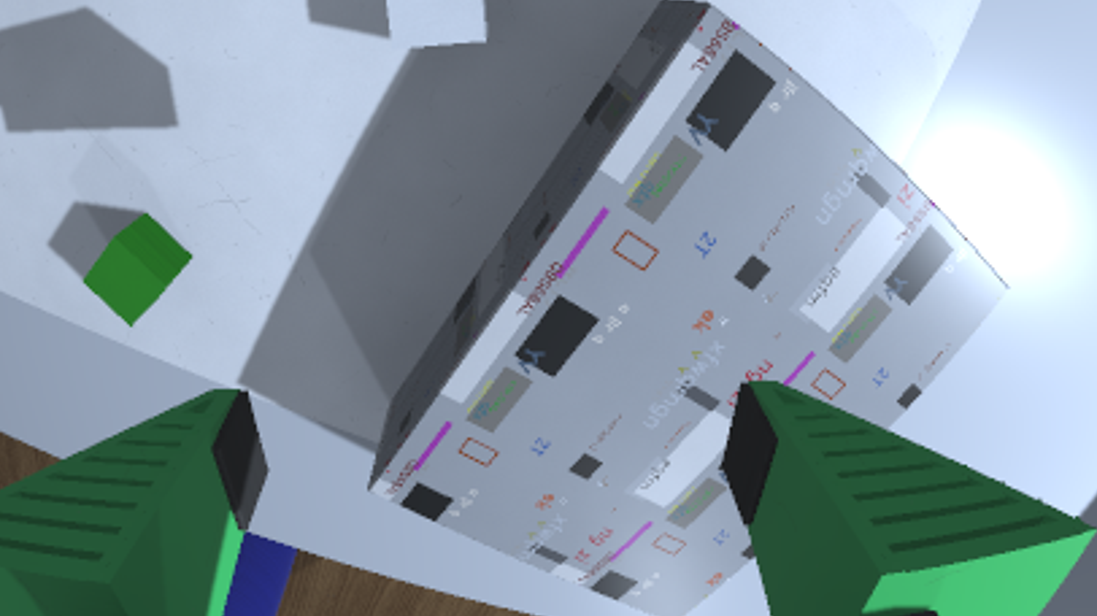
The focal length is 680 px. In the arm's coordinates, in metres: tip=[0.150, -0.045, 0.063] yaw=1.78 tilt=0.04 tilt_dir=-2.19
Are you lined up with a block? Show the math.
Block: pixel (136, 268)
Where the gripper would land: (501, 194)
Error right in the picture ≈ -0.118 m
Error up in the picture ≈ -0.013 m
Picture right, in the arm's axes = (cos(yaw), sin(yaw)) = (cos(1.78), sin(1.78)) = (-0.208, 0.978)
Picture up, in the arm's axes = (-sin(yaw), cos(yaw)) = (-0.978, -0.208)
Move = error right * picture right + error up * picture up = -0.118 * (-0.208, 0.978) + (-0.013) * (-0.978, -0.208) = (0.037, -0.113) m
Goal = tip + move = (0.150, -0.045) + (0.037, -0.113) = (0.187, -0.158) m
Length of the move = sqrt(0.037^2 + (-0.113)^2) = 0.119 m
Lined up (within 0.02 m)? 0.119 >= 0.02, so no
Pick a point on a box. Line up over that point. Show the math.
Box: pixel (668, 312)
Where the gripper would land: (501, 194)
Error right in the picture ≈ 0.044 m
Error up in the picture ≈ -0.018 m
Picture right, in the arm's axes = (cos(yaw), sin(yaw)) = (cos(1.78), sin(1.78)) = (-0.208, 0.978)
Picture up, in the arm's axes = (-sin(yaw), cos(yaw)) = (-0.978, -0.208)
Move = error right * picture right + error up * picture up = 0.044 * (-0.208, 0.978) + (-0.018) * (-0.978, -0.208) = (0.008, 0.047) m
Goal = tip + move = (0.150, -0.045) + (0.008, 0.047) = (0.158, 0.002) m
Length of the move = sqrt(0.008^2 + 0.047^2) = 0.048 m
Lined up before moving (within 0.02 m)? 0.048 >= 0.02, so no
